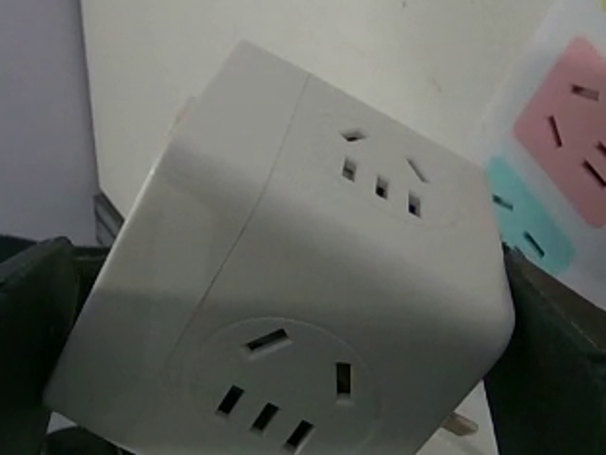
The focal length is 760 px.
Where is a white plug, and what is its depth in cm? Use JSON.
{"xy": [299, 303], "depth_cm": 11.4}
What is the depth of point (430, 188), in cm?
13.3
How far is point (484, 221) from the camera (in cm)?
13.4
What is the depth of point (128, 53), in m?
0.55
